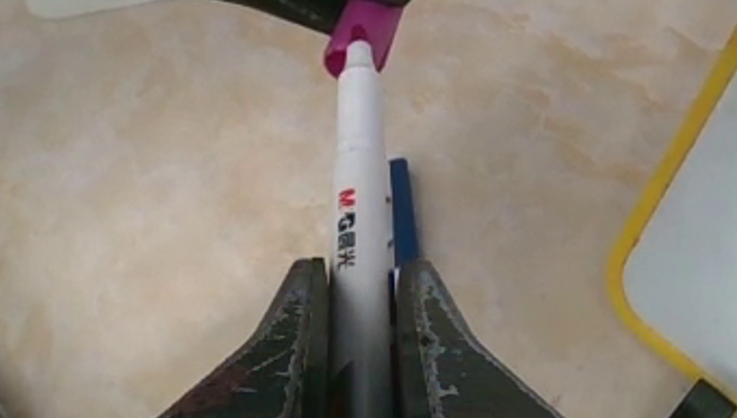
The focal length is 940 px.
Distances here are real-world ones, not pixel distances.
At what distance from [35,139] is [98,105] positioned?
3.1cm

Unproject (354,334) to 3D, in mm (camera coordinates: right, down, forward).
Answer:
(-1, 14, 109)

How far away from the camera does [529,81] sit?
13.99 inches

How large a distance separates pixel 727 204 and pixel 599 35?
118 millimetres

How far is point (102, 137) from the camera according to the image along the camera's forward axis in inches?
15.56

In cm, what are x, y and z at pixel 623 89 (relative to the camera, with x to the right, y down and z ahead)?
(9.5, -4.5, 34.5)

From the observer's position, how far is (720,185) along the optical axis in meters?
0.26

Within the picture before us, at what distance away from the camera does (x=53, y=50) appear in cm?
42.0

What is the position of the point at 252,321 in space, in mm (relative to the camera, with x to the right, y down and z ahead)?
(-42, 41, 348)

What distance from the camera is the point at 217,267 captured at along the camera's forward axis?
359 millimetres

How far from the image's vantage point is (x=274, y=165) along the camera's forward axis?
370 mm

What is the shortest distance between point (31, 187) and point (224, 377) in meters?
0.32

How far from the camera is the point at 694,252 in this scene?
10.58 inches

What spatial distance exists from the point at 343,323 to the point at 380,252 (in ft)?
0.10

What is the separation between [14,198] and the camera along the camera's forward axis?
0.40m

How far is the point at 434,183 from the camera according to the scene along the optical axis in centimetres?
35.0
